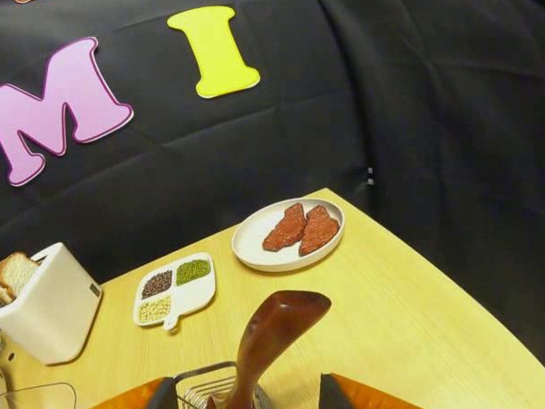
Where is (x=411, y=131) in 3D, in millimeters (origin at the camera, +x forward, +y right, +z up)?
(708, 375, 237)

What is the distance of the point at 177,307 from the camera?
403mm

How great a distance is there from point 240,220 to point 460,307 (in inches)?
22.87

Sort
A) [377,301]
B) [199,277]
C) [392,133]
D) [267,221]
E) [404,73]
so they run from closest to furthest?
[377,301] → [199,277] → [267,221] → [404,73] → [392,133]

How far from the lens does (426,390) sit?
0.617 feet

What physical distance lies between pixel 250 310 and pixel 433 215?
0.633 m

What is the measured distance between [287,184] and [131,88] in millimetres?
482

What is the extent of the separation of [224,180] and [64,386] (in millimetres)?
615

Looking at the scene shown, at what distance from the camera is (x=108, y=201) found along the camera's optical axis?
612 millimetres

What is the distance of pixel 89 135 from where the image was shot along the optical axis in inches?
21.83

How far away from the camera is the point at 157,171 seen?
640mm

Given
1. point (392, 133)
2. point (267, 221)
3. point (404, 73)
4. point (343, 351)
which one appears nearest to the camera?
point (343, 351)

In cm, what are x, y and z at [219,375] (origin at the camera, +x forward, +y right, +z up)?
(27.5, -5.8, -22.1)

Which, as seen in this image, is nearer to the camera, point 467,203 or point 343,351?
point 343,351

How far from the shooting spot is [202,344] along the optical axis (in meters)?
0.331

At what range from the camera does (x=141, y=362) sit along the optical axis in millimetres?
322

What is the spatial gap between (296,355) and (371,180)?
0.731 metres

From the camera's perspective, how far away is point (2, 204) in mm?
491

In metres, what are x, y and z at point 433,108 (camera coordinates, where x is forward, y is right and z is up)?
(0.626, 0.408, 0.296)

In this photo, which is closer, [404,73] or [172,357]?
[172,357]

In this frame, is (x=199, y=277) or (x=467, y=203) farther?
(x=467, y=203)

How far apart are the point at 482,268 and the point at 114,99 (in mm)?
1046

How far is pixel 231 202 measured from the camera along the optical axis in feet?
2.402
